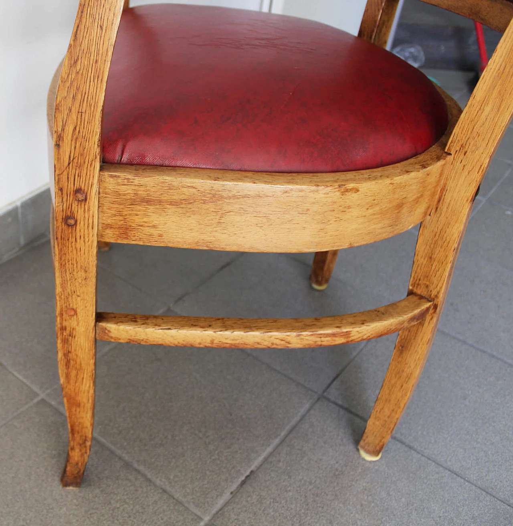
1. What width must the gripper clear to close on the tapered wooden leg at 421,333? Measure in m. Just the number.
0.052
2. Range to the floor tile at 192,413? Measure in m. Just the number.
1.343
3. How long is it, the red leather cushion? Measure in m. Just the number.
0.382
